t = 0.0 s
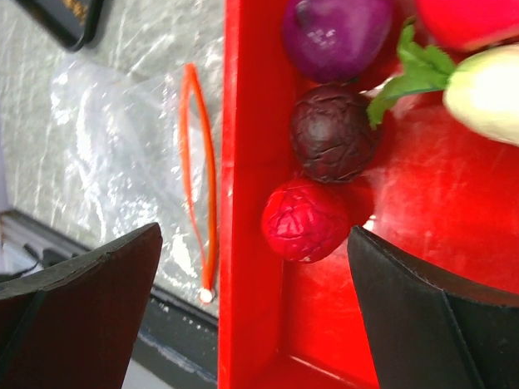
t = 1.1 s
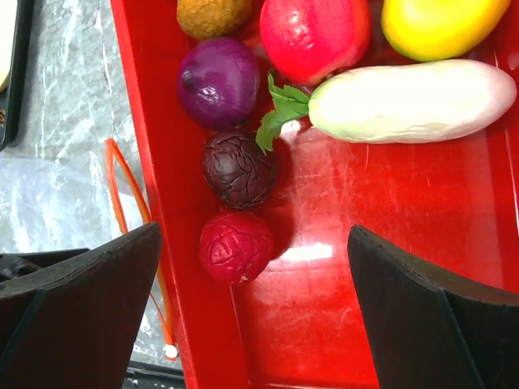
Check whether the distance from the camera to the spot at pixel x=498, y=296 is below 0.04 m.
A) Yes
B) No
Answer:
B
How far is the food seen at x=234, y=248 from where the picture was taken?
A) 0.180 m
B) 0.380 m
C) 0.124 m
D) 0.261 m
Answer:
D
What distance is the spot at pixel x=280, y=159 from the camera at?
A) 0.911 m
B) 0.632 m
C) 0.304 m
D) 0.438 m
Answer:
C
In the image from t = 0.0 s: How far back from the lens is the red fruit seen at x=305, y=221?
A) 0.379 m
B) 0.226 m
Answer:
B
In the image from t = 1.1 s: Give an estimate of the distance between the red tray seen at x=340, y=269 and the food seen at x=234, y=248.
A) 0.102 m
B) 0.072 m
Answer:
A
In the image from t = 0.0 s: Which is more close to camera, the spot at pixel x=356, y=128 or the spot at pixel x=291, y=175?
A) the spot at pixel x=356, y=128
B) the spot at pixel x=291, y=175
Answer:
A
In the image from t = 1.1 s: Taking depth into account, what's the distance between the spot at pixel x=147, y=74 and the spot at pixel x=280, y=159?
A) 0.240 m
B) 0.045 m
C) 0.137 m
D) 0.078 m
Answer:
C
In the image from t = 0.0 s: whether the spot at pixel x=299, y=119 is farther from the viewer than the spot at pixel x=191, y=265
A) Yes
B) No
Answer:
B
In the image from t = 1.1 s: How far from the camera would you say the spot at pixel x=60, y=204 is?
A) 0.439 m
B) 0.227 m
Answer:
A
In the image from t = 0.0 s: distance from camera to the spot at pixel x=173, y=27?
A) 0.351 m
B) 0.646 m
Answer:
A
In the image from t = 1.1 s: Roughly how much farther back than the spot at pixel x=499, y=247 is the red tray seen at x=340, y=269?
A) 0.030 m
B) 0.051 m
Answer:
B
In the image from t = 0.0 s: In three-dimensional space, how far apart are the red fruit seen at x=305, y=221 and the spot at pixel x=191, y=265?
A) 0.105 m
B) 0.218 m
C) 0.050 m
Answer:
B
